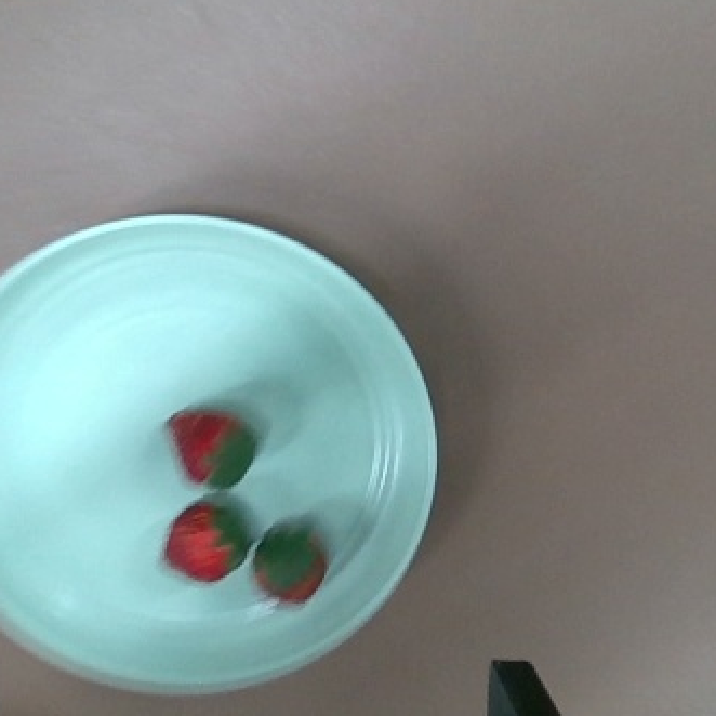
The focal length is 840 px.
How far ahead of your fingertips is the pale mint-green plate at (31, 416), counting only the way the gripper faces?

6.8 in

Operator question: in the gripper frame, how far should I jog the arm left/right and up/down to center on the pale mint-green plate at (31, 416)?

left 3.8 in and up 1.0 in

